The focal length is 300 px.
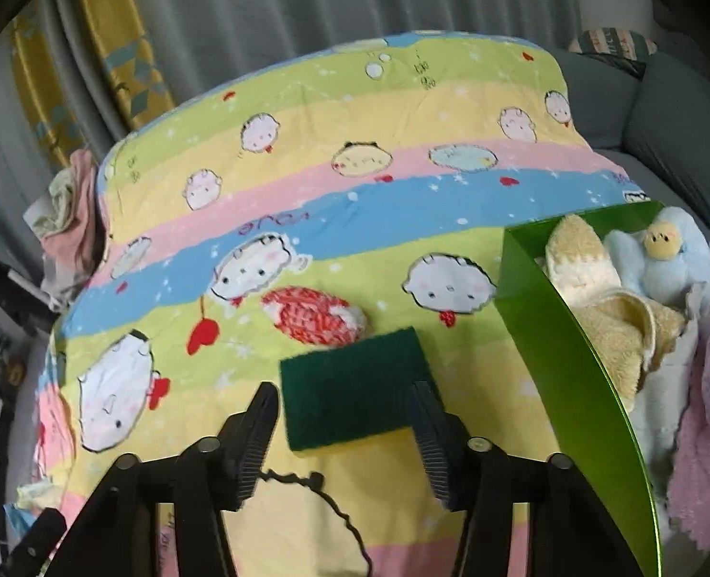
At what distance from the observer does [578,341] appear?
0.11 m

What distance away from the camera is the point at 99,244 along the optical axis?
47.0cm

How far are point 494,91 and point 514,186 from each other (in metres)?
0.25

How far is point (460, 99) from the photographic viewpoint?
0.41m

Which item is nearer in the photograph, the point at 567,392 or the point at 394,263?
the point at 567,392

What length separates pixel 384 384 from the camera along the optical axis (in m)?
0.16

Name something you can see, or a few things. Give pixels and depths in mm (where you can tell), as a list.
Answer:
- cartoon bedsheet (394, 127): 442 mm
- green box (566, 361): 119 mm
- green-topped yellow sponge (354, 391): 159 mm
- grey sofa (671, 113)
- blue plush (657, 261)
- beige towel (619, 319)

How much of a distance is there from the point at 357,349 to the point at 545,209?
269 mm

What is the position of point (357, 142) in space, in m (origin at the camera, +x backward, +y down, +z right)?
(-0.452, -0.245, 0.006)

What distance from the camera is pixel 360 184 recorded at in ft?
1.20

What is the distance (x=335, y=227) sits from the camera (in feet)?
1.04

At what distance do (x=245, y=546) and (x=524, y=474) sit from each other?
176mm

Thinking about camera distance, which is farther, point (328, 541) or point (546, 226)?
point (546, 226)

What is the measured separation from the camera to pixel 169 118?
1.409ft

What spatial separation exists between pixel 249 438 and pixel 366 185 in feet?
1.10

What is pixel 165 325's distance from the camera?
28.2cm

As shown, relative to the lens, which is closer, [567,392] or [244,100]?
[567,392]

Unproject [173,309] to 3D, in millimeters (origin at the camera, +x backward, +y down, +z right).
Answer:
(-297, 21, -210)
